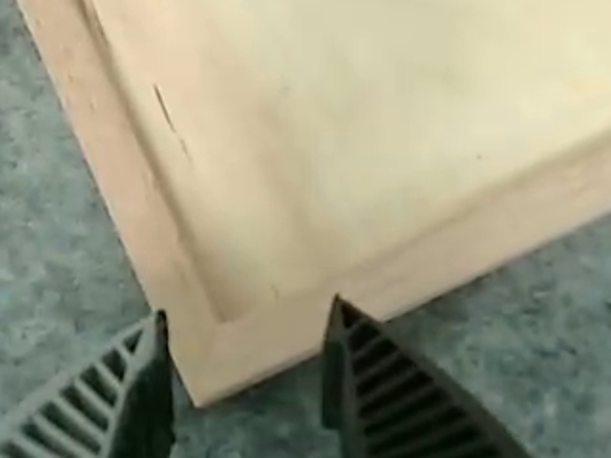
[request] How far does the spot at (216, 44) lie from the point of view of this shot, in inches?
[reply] around 6.0 in
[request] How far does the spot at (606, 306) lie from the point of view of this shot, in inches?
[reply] around 5.6 in
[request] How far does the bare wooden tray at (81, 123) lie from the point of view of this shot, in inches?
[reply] around 5.9 in
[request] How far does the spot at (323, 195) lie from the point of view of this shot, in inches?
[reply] around 5.8 in
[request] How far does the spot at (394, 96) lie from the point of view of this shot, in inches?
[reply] around 5.9 in
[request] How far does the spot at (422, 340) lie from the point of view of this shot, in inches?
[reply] around 5.7 in
